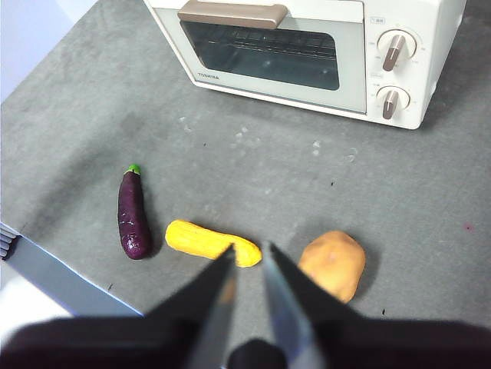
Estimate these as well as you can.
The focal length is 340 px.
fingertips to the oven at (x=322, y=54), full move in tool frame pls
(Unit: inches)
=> 3 inches right; 3 inches up; 12 inches forward
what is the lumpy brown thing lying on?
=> it's lying on a grey surface.
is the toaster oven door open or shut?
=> it's shut
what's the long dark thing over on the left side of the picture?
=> it's a purple eggplant with a green tip.
